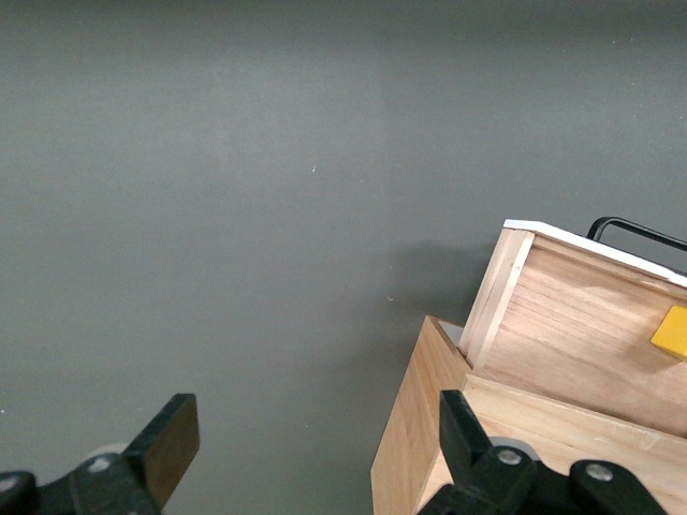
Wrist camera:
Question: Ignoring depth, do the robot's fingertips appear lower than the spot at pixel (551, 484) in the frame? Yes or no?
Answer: No.

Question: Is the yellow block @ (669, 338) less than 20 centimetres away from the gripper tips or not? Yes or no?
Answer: No

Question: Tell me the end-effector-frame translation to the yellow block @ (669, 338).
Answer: Right 34.6 centimetres, down 4.1 centimetres, forward 26.4 centimetres.

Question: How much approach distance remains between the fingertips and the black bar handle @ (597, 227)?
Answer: Approx. 25.5 centimetres.

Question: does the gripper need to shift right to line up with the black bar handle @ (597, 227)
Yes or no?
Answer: Yes

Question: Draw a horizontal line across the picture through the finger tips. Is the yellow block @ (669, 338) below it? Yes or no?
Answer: No.

